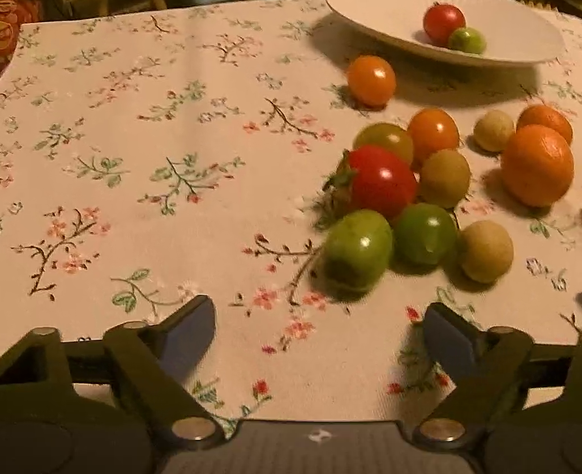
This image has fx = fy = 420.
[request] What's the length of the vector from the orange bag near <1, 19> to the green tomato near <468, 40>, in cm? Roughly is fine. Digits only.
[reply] 133
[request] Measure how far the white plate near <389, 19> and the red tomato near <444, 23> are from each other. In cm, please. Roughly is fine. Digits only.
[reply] 6
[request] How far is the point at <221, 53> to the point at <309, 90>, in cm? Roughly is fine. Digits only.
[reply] 9
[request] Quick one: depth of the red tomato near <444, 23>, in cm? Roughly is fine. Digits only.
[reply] 31
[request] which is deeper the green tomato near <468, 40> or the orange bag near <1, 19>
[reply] orange bag
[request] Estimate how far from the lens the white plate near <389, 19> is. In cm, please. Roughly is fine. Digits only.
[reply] 34
